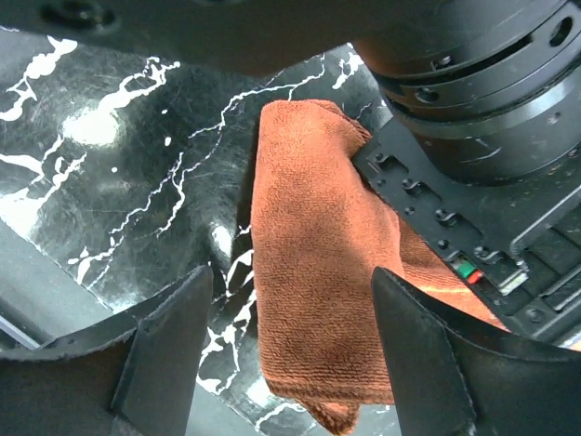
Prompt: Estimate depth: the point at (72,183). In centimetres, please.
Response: 17.8

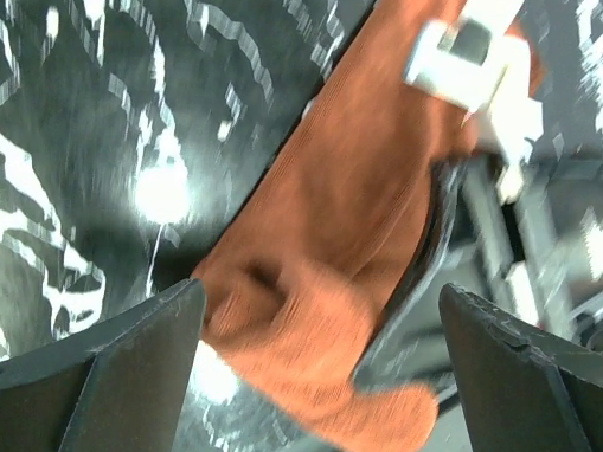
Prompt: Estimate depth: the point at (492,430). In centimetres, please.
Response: 10.3

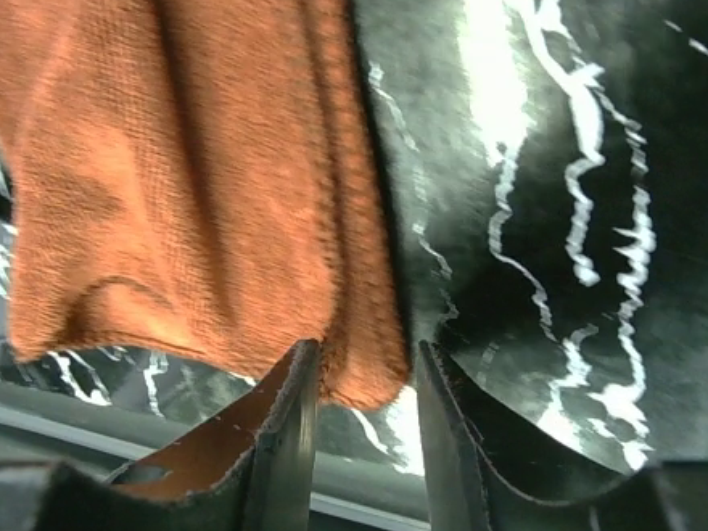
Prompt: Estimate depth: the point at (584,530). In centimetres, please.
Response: 4.2

